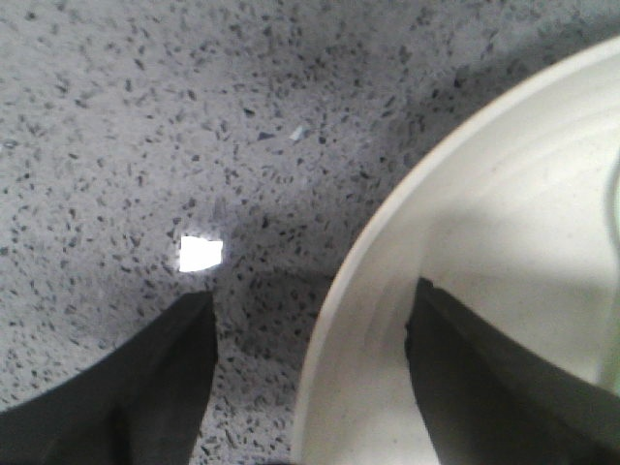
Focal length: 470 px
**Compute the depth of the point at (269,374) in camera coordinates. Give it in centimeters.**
Estimated at 13.4 centimeters.

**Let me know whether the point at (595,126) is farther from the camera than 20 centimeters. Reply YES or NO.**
NO

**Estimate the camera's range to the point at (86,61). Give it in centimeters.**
Depth: 12.9 centimeters.

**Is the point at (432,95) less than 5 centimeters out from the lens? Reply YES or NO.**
NO

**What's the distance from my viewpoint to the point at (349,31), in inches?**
The camera is 4.9 inches from the point at (349,31).

